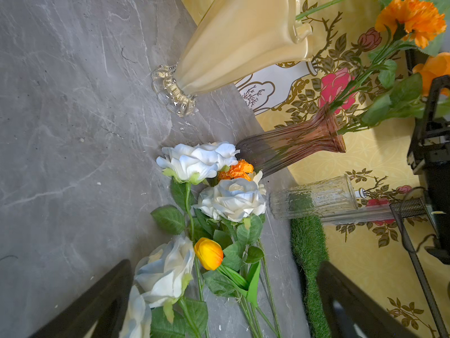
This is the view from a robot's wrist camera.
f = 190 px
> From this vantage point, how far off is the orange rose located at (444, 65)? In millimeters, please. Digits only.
295
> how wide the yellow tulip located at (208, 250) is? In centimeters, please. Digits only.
3.3
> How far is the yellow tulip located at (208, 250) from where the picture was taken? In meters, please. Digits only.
0.256
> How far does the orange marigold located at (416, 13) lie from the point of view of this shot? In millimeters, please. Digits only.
229
